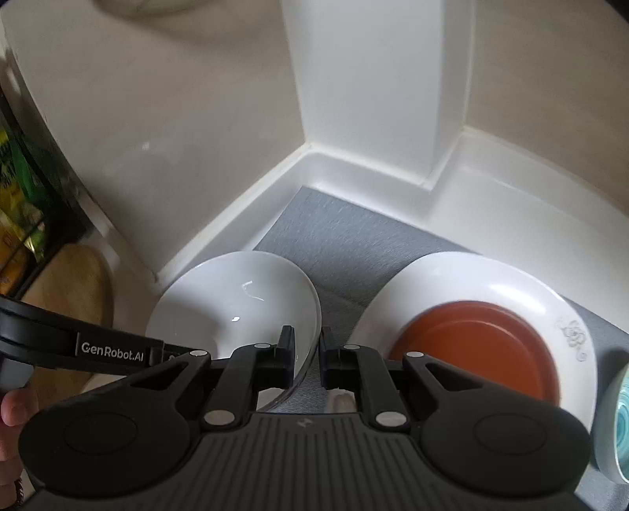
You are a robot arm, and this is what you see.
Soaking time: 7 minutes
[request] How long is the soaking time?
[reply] The soaking time is 7 minutes.
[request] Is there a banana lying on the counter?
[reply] No, there isn't.
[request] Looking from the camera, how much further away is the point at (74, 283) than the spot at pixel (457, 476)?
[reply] The point at (74, 283) sits 10.4 inches further back.
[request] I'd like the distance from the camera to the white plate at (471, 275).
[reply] Estimated at 8.3 inches.
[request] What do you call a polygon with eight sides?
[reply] An octagon
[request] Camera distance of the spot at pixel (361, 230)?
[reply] The spot at pixel (361, 230) sits about 11.2 inches away.
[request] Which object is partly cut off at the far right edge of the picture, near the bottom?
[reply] A bowl or cup
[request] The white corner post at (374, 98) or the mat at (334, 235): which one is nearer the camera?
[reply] The nearer one is the white corner post.
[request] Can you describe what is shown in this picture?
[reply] A black hand-held gripper is held over a countertop corner where white and reddish-brown dishes rest on a grey mat.
